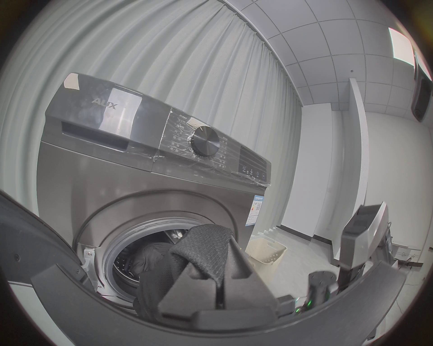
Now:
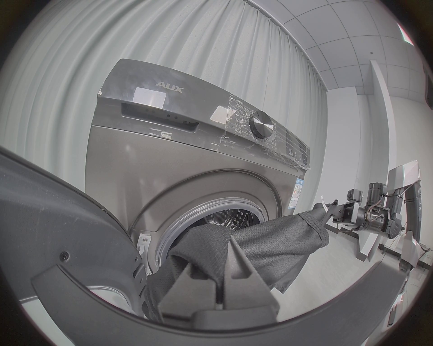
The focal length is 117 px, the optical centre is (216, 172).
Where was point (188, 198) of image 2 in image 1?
[124, 217]
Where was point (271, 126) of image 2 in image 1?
[218, 143]
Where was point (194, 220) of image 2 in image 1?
[133, 239]
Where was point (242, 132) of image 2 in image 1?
[179, 150]
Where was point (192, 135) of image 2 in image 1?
[123, 154]
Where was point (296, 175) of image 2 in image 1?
[254, 192]
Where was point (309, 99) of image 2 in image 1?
[284, 114]
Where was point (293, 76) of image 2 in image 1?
[269, 91]
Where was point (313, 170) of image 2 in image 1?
[284, 184]
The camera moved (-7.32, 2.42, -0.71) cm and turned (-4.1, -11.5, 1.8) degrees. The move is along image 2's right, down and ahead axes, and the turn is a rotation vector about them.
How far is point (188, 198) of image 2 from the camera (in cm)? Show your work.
Match in image 1: (124, 217)
Lens distortion: too large to triangulate
Depth ~ 21.1 cm
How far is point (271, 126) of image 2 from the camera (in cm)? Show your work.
Match in image 1: (218, 143)
Lens distortion: too large to triangulate
Depth ~ 23.3 cm
